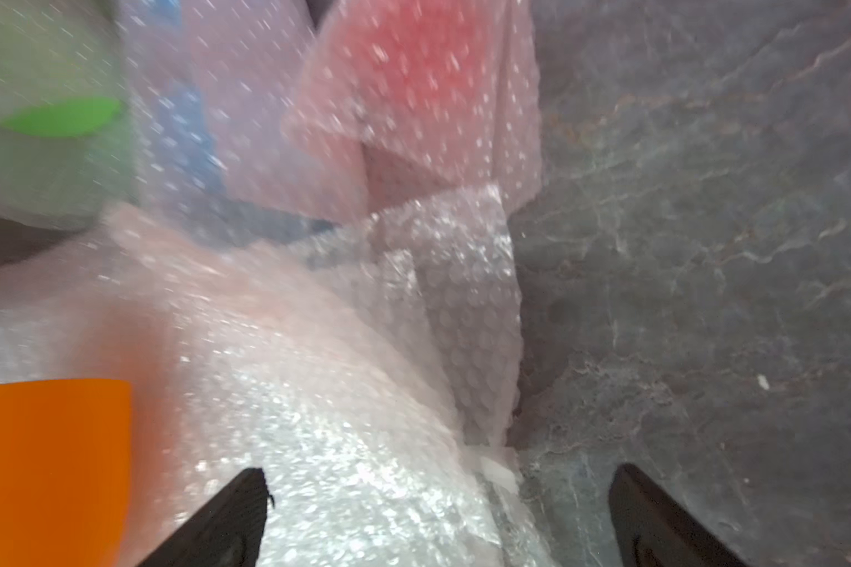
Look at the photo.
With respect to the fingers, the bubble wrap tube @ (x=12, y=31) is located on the left.
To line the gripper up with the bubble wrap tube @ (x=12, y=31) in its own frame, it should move 208 millimeters to the left and 108 millimeters up.
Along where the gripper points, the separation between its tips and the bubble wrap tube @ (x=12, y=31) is 150 millimeters.
